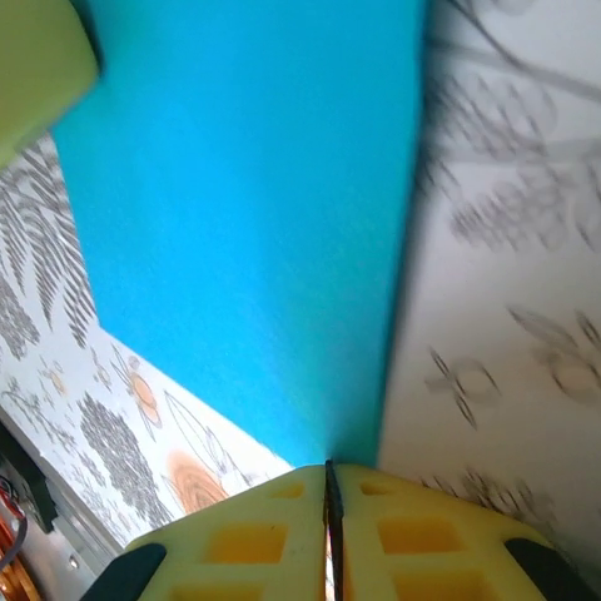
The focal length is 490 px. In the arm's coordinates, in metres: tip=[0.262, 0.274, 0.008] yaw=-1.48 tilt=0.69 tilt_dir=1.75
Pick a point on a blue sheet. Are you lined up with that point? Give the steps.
Blue sheet: at (238, 153)
Spot straight below the gripper: (338, 483)
Error right in the picture ≈ -0.018 m
Error up in the picture ≈ 0.060 m
Picture right, in the arm's axes = (cos(yaw), sin(yaw)) = (cos(-1.48), sin(-1.48)) = (0.091, -0.996)
Picture up, in the arm's axes = (-sin(yaw), cos(yaw)) = (0.996, 0.091)
Move = error right * picture right + error up * picture up = -0.018 * (0.091, -0.996) + 0.060 * (0.996, 0.091) = (0.058, 0.023) m
Goal = tip + move = (0.262, 0.274) + (0.058, 0.023) = (0.320, 0.297) m
Length of the move = sqrt(0.058^2 + 0.023^2) = 0.062 m
Lined up (within 0.02 m)? 0.062 >= 0.02, so no
